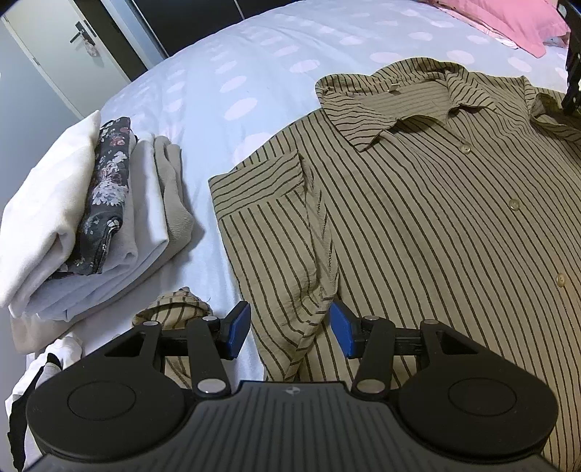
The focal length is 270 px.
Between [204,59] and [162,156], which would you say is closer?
[162,156]

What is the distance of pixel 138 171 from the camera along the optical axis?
33.6 centimetres

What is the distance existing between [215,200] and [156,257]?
0.101m

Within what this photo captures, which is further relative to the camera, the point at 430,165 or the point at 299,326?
the point at 430,165

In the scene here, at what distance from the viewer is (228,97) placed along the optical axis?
0.497 meters

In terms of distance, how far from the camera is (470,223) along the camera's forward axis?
23.9 cm

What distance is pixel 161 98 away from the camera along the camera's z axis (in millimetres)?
628

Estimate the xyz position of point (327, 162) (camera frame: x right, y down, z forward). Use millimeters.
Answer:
(40, -101, 326)

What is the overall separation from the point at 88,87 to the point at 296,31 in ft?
4.866

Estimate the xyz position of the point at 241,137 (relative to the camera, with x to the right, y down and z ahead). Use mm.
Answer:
(-86, -173, 413)

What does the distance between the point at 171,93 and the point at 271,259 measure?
64.1cm

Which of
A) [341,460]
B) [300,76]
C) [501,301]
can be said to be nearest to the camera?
[341,460]

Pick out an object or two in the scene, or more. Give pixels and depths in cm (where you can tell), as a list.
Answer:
- door [73,40]
- white garment [68,348]: 28.4 cm
- striped scrap [174,308]: 20.6 cm

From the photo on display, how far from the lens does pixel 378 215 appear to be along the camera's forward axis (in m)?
0.272

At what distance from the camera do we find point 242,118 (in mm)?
441

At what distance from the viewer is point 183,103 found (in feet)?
1.825

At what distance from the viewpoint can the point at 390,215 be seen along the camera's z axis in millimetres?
267

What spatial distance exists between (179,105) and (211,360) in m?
0.660
